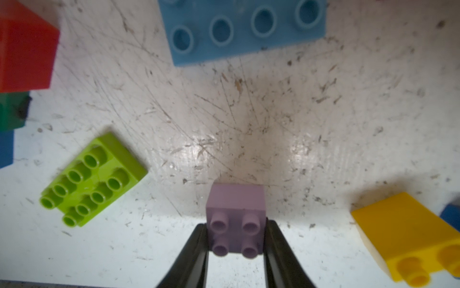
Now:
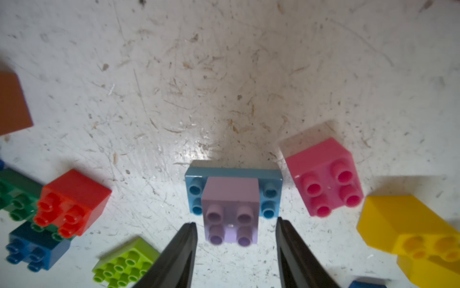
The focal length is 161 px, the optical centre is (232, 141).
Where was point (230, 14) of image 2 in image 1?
out of view
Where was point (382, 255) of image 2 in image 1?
out of view
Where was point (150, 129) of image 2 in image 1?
out of view
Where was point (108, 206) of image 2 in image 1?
[58, 72]
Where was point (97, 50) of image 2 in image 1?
out of view
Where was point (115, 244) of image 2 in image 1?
[76, 151]
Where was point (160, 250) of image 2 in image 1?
[141, 160]
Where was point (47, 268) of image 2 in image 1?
out of view
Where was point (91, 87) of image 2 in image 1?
out of view
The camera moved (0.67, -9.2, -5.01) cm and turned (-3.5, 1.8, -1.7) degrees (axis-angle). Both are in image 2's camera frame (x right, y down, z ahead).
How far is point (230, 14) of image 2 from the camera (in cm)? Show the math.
In image 1: out of view, so can't triangulate
Depth by eye ≈ 8.2 cm
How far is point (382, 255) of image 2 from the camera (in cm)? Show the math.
In image 1: out of view, so can't triangulate
Depth by eye ≈ 13.8 cm
